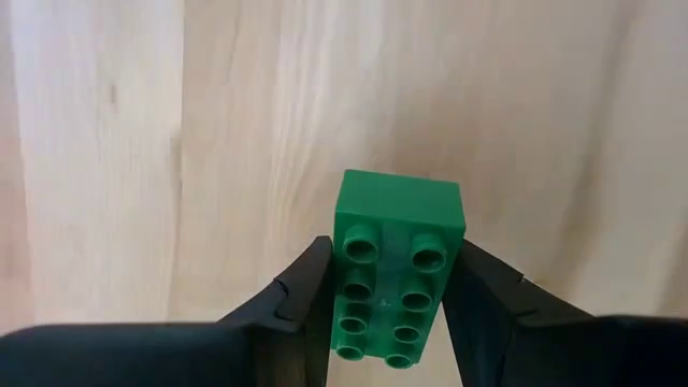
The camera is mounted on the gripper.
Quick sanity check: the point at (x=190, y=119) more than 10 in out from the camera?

nope

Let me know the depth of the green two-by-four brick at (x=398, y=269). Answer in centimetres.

Estimated at 9.0 cm.

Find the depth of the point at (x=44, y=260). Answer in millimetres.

That's 196 mm.

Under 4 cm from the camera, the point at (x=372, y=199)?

nope

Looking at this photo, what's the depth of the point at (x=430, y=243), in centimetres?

I'd estimate 8.2 cm.

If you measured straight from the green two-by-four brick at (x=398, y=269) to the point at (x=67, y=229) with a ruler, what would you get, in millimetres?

Roughly 194 mm.

